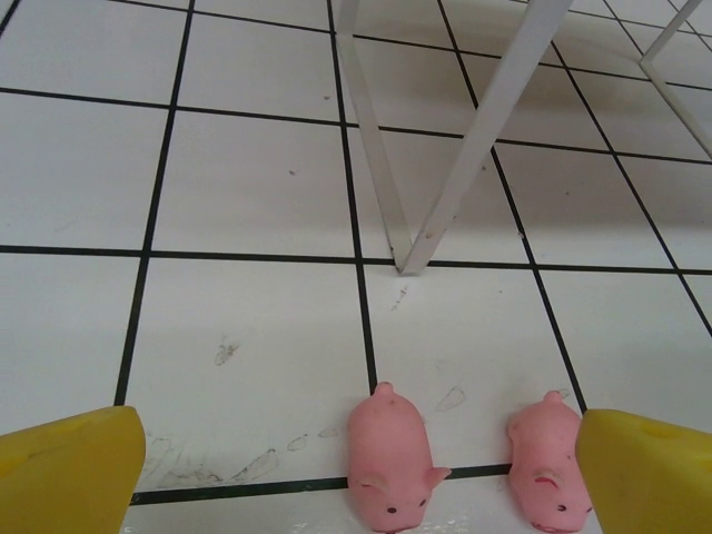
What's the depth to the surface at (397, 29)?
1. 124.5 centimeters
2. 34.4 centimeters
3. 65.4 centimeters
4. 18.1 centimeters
2
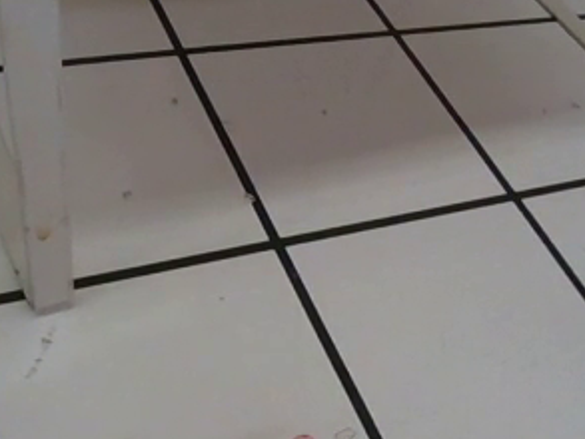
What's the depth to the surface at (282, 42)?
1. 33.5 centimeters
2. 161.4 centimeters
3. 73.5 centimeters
1
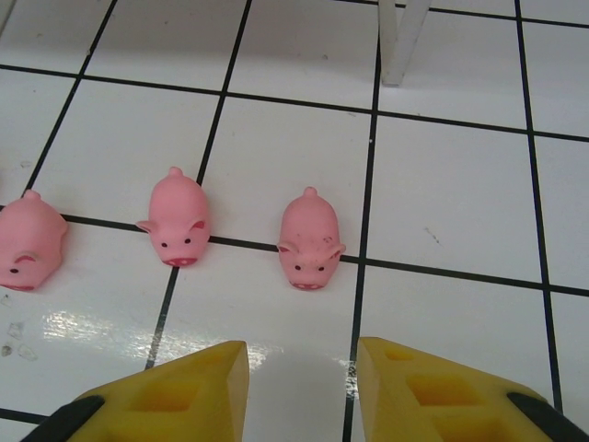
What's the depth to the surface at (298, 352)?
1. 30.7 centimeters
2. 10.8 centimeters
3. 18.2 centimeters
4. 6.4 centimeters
3
